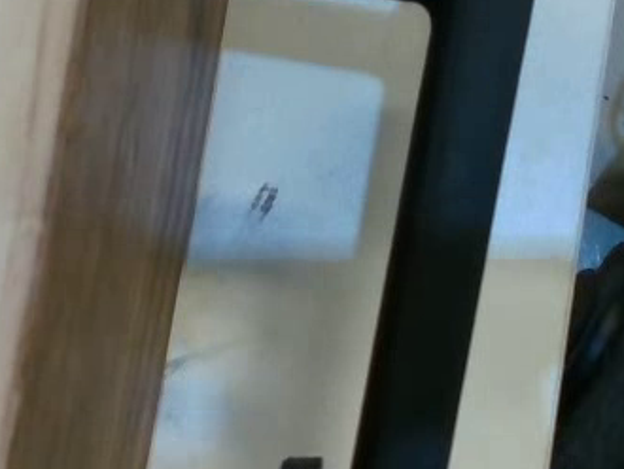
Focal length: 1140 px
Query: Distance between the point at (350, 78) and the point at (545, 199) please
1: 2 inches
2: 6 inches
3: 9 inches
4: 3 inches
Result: 1
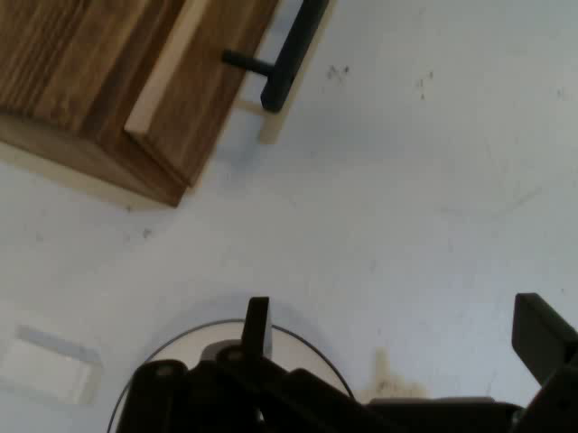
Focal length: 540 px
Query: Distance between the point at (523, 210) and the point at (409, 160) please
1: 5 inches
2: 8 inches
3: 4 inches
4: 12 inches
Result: 3
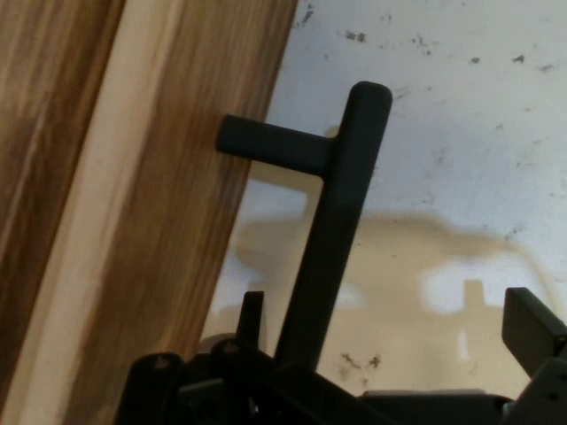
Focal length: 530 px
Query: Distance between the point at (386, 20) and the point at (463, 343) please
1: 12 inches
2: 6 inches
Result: 2
